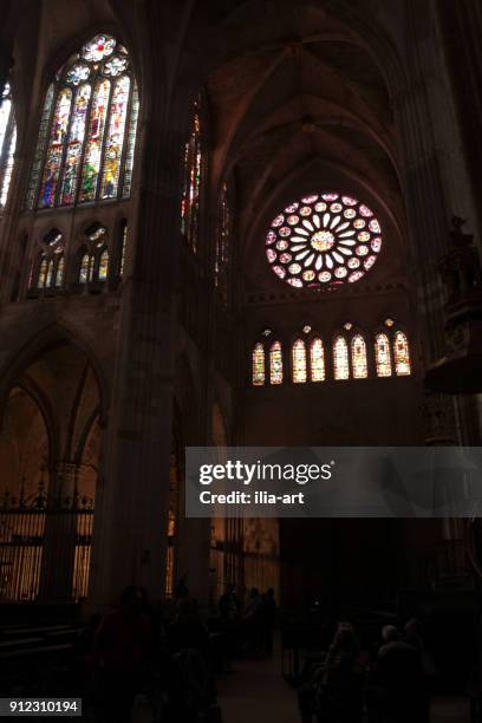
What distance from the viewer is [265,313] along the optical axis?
24.3 metres

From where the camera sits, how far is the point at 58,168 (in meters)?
18.6

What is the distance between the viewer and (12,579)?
61.2 feet

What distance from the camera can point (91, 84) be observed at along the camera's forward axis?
1959 centimetres

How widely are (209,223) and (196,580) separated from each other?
36.6 ft

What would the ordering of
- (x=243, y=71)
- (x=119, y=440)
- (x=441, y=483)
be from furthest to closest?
(x=243, y=71), (x=119, y=440), (x=441, y=483)

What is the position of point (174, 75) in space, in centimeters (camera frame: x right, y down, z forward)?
(-185, -793, 1725)

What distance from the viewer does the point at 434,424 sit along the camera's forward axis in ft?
32.4

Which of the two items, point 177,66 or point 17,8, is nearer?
point 17,8

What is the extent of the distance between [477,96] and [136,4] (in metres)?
13.5

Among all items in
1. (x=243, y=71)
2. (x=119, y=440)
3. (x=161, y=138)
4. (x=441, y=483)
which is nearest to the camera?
(x=441, y=483)

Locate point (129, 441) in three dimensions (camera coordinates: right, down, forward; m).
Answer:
(-2.41, 1.72, 13.45)

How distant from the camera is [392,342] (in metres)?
22.7

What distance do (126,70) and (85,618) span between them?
626 inches

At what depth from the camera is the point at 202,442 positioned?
18.1m

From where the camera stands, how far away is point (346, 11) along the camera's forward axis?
54.9 ft

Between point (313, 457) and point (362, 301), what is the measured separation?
6.13 metres

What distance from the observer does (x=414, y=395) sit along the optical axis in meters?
21.7

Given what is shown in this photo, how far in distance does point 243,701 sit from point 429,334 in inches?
306

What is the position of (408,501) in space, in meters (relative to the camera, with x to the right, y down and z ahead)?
(5.52, 4.62, 20.56)

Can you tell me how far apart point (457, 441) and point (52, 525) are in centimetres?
1127

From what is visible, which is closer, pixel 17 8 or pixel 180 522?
pixel 17 8
